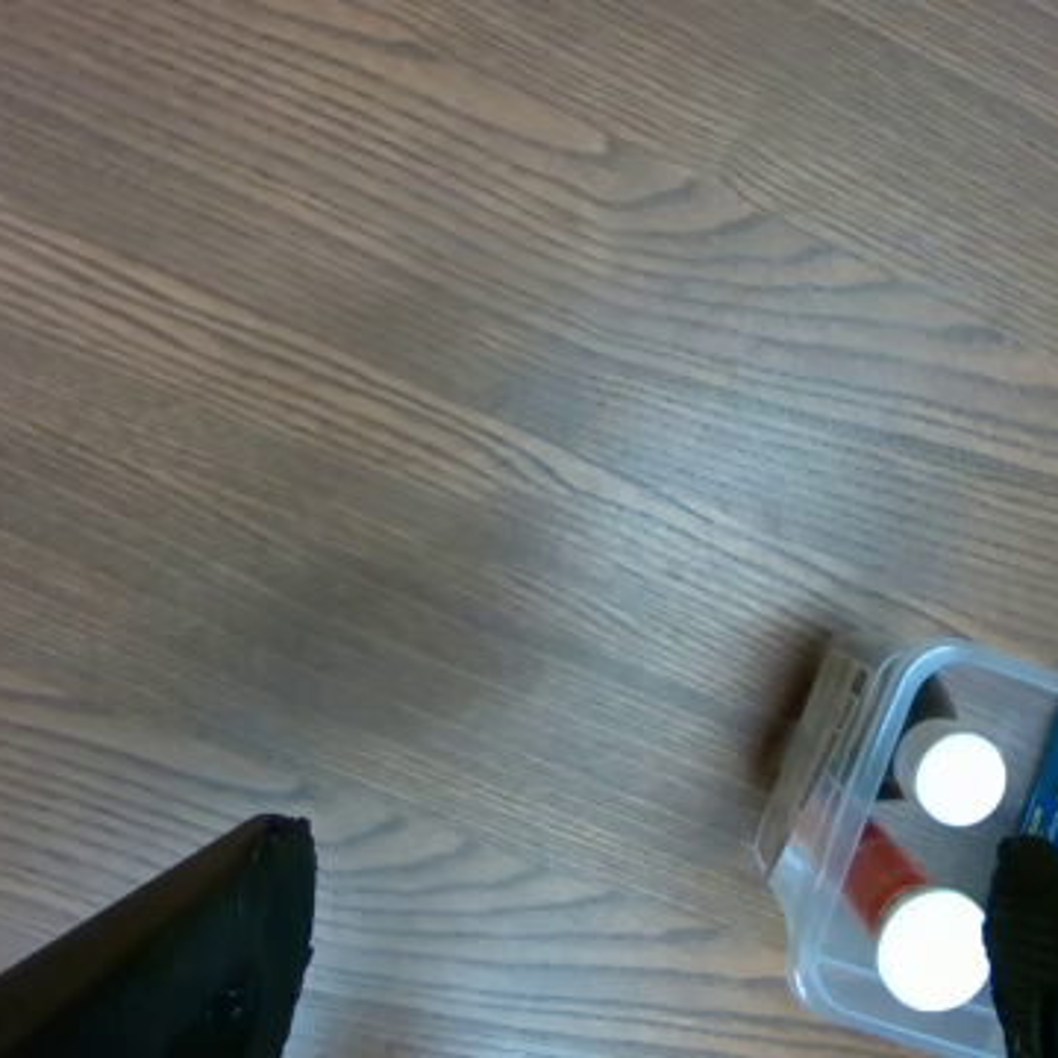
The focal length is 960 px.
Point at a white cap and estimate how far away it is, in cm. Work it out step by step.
Location: (953, 783)
Edge pixels: (900, 775), (1006, 775)
Span in pixels = 1006 − 900 = 106 px
Real span ≈ 3.3 cm
Distance = focal length × real span / span in pixels = 960 × 3.3 / 106 = 29.9 cm
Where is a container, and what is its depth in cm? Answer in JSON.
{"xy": [836, 739], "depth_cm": 34.2}
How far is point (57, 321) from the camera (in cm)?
35.5
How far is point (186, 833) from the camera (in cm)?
37.2
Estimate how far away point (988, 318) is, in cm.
41.1
